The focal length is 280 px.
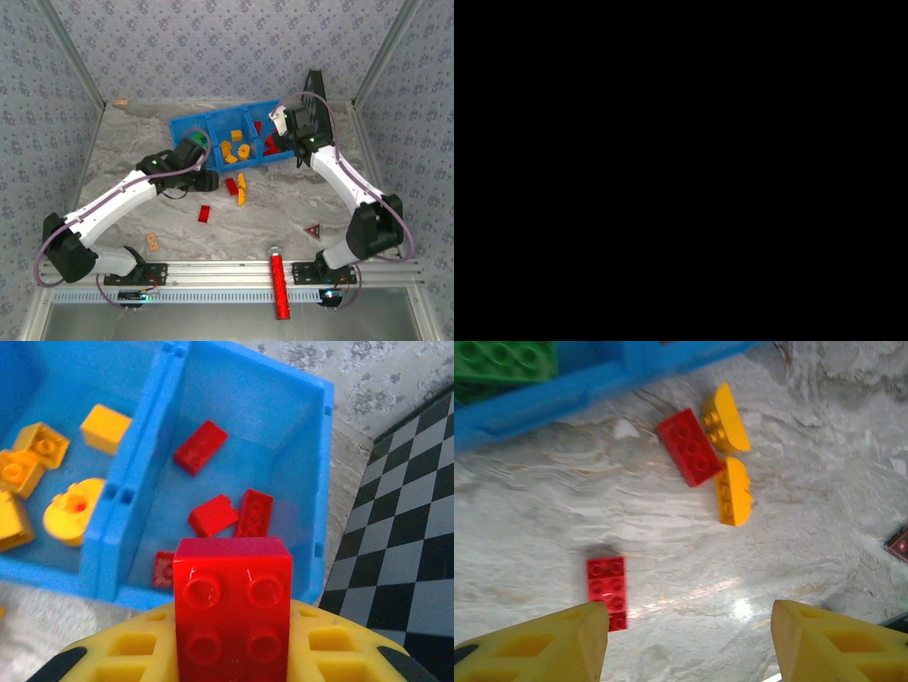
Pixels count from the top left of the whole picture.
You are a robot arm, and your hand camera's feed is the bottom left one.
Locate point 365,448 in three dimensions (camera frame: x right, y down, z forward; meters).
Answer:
(0.207, -0.095, 0.415)

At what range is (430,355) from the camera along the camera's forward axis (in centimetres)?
32.0

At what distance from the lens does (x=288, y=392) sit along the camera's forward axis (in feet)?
0.903

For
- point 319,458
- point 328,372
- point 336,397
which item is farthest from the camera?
point 336,397

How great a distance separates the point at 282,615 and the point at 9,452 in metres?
0.293

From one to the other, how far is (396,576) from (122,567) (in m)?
0.224

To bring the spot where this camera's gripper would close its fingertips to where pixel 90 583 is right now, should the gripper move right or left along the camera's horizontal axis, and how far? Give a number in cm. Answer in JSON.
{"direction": "left", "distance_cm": 9.7}

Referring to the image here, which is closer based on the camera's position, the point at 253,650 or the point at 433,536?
the point at 253,650

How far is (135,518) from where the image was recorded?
8.05 inches

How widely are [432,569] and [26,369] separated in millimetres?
409

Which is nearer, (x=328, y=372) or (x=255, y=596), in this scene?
(x=255, y=596)

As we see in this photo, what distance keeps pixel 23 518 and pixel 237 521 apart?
0.197 metres

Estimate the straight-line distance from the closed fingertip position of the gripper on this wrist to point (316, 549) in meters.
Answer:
0.133

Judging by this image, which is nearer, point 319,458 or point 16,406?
point 319,458

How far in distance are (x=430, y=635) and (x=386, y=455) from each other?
0.256 m

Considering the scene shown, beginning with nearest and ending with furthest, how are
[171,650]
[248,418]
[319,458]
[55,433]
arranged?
[171,650], [319,458], [55,433], [248,418]

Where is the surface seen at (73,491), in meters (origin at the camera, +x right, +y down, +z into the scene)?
(-0.138, -0.018, 0.245)

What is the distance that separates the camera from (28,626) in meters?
0.234

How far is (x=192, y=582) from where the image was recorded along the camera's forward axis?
0.199 feet

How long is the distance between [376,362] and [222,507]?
0.915 ft

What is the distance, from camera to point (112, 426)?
27.6 centimetres

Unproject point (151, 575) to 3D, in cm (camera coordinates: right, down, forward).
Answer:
(-7.5, 6.2, 27.1)

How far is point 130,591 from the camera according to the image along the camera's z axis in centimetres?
21.3

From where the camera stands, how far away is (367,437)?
42.1cm

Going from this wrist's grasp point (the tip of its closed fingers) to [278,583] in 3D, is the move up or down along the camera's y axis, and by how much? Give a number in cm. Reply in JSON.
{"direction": "up", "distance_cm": 1.9}

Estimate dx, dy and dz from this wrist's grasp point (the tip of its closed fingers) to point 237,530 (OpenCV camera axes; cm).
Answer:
(0.9, -1.5, 19.7)

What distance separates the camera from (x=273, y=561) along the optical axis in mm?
63
